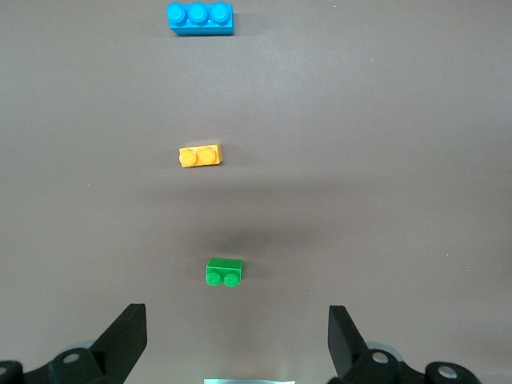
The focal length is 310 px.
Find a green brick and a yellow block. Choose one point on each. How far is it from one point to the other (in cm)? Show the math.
Green brick: pixel (224, 271), depth ≈ 55.3 cm
Yellow block: pixel (199, 154), depth ≈ 50.8 cm
Difference in the image plane ≈ 20.6 cm
Depth difference = 55.3 - 50.8 = 4.5 cm
Total distance = √(difference in the image plane² + depth difference²) = √(20.6² + 4.5²) = 21.1 cm
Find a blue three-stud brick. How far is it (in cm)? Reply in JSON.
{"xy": [201, 17], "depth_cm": 43.7}
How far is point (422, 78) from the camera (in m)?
0.505
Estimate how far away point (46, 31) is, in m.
0.493
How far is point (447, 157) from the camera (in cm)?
53.8
